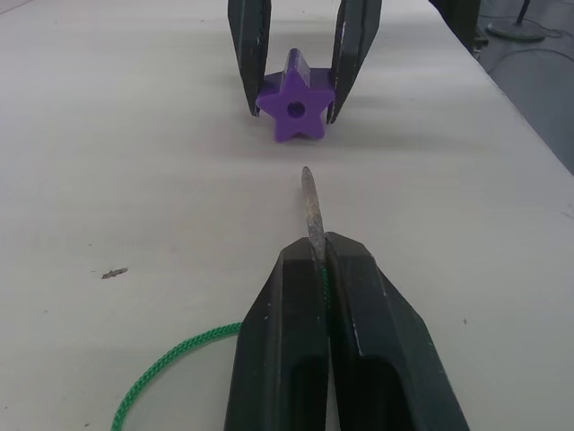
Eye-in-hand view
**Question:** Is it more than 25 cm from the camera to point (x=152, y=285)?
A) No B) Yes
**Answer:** A) No

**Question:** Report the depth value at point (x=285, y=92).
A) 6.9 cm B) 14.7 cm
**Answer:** B) 14.7 cm

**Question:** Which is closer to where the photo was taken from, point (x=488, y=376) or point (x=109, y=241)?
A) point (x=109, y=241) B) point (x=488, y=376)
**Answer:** B) point (x=488, y=376)

